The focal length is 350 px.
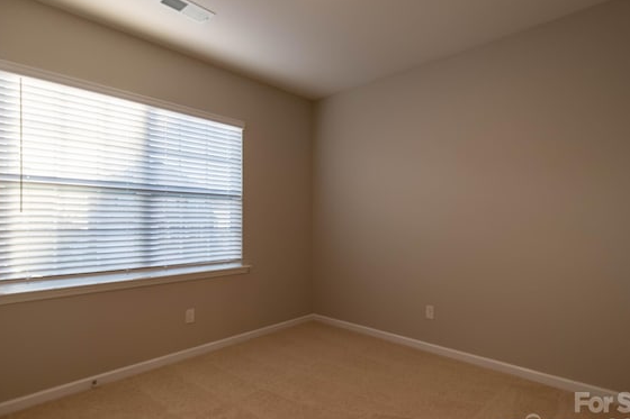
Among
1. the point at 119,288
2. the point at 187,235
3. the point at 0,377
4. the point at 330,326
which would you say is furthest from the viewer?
the point at 330,326

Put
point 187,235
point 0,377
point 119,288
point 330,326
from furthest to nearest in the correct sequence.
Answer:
point 330,326 → point 187,235 → point 119,288 → point 0,377

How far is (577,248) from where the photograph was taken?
2427 millimetres

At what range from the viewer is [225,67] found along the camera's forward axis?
3446 millimetres

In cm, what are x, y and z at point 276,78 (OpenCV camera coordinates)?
(-39, -135, 367)

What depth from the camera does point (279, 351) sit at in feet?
10.8

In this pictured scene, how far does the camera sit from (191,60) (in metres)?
3.24

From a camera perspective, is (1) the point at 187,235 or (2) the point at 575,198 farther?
(1) the point at 187,235

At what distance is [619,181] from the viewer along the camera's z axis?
2274mm

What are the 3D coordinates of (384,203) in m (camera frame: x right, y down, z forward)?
(0.72, -0.06, 3.62)

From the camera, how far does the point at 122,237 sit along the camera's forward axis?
113 inches

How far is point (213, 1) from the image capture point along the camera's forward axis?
7.97 feet

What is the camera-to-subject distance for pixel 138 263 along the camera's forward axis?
295 cm

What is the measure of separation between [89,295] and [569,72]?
12.5ft

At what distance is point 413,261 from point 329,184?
1.37 metres

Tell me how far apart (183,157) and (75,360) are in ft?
5.78

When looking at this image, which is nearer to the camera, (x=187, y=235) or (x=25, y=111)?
(x=25, y=111)

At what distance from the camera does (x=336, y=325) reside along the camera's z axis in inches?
158

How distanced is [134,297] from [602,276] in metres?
3.45

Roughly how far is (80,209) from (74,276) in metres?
0.49

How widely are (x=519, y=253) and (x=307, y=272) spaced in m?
2.35

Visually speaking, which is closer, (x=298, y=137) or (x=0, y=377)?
(x=0, y=377)

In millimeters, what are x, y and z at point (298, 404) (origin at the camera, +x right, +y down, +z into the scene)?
(-107, 1312, 2333)
